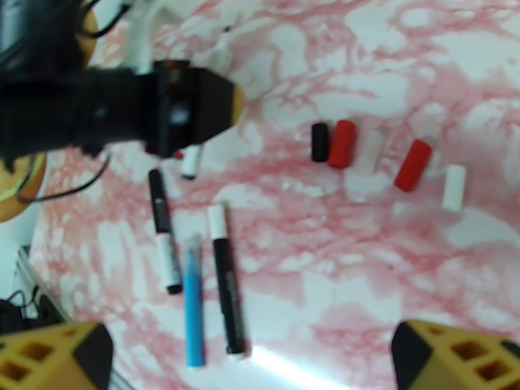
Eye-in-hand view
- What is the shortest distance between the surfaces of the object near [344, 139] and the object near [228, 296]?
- about 0.105 m
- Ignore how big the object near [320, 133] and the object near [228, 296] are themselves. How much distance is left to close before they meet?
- about 0.092 m
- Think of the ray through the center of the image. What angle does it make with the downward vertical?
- about 34 deg
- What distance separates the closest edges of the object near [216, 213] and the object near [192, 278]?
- about 0.025 m
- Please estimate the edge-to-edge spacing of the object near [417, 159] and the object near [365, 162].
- about 0.024 m
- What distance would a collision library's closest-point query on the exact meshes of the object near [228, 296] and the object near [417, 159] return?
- about 0.149 m
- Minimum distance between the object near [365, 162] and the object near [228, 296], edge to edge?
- about 0.122 m
